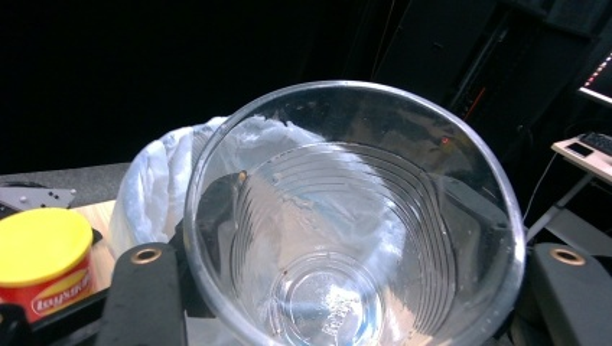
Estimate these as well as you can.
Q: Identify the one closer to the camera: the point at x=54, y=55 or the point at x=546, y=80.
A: point at x=54, y=55
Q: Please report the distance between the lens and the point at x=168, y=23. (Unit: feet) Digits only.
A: 3.8
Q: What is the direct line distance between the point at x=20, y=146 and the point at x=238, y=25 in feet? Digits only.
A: 3.1
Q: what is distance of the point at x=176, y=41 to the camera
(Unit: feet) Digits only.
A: 3.9
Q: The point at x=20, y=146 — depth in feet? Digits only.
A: 3.8
